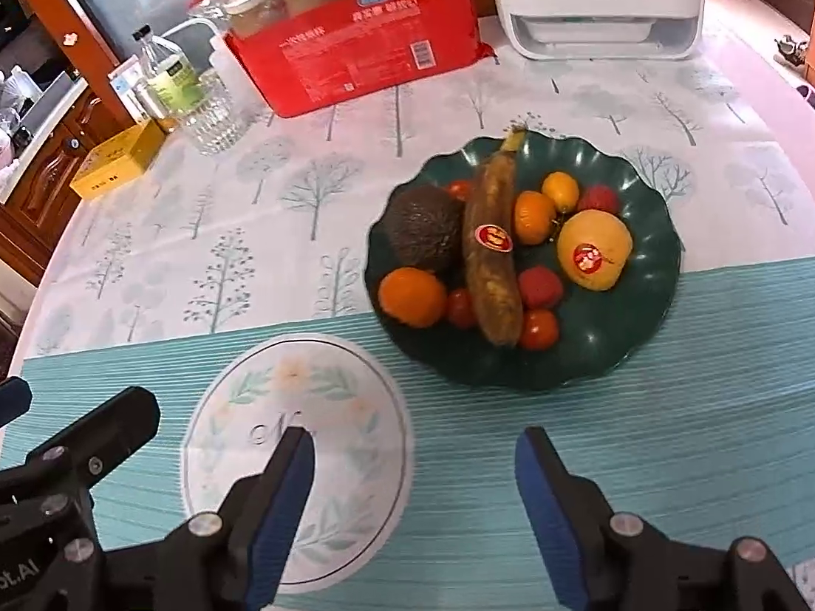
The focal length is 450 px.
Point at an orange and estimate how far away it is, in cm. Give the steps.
Pixel: (410, 295)
Opposite edges: (378, 289), (446, 306)
Span in the image = √((446 − 378)² + (306 − 289)²) = 70 px
Physical span ≈ 4.7 cm
Distance = focal length × physical span ÷ span in the image = 450 × 4.7 ÷ 70 = 30.2 cm
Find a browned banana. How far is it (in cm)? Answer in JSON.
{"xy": [490, 253], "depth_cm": 29.6}
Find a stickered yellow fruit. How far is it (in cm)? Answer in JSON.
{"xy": [594, 249], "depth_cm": 27.7}
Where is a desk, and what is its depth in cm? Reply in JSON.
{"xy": [782, 401], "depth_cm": 23.5}
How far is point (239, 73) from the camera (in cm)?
55.3
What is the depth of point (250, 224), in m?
0.46
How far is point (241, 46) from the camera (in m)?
0.43
